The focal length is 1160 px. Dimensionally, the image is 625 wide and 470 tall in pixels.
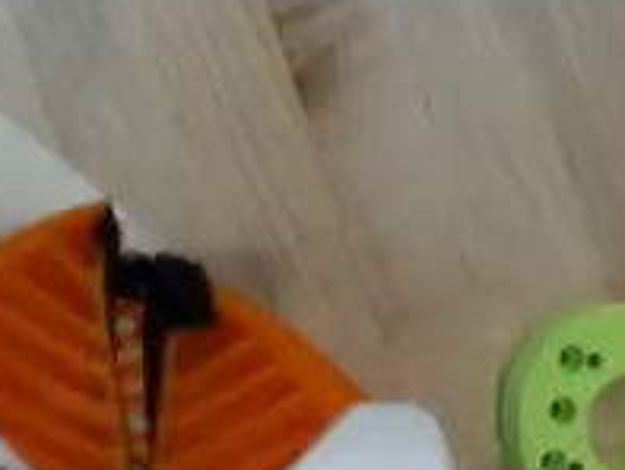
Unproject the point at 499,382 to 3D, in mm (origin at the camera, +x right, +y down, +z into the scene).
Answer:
(68, 55, 457)

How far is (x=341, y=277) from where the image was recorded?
43.9 cm

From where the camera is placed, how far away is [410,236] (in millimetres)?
448

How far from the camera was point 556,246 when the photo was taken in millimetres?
465

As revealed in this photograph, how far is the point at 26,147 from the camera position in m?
0.232

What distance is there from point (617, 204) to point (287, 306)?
136mm

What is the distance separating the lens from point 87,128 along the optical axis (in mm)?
412

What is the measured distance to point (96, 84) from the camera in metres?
0.413

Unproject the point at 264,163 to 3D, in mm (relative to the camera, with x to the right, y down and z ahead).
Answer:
(-18, -26, 431)

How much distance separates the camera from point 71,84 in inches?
16.16

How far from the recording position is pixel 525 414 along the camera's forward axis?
43.9 cm

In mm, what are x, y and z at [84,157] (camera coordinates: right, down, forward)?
(-82, -28, 411)

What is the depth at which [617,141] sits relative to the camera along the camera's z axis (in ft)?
1.552
